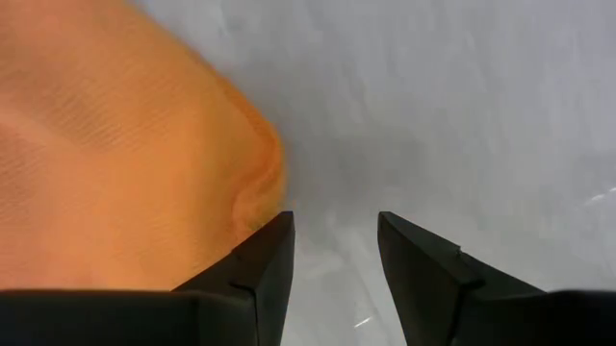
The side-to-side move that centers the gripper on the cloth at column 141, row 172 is 6.9 centimeters to the left.
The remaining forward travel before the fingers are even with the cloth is 0.5 centimeters.
